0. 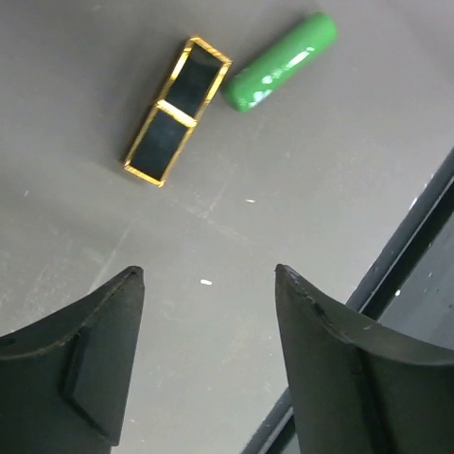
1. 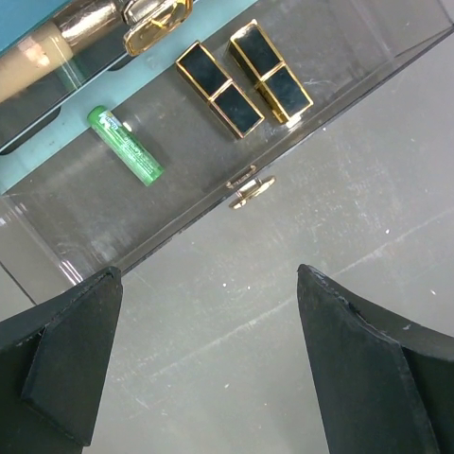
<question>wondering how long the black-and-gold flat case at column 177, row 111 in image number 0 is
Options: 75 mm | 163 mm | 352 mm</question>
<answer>75 mm</answer>
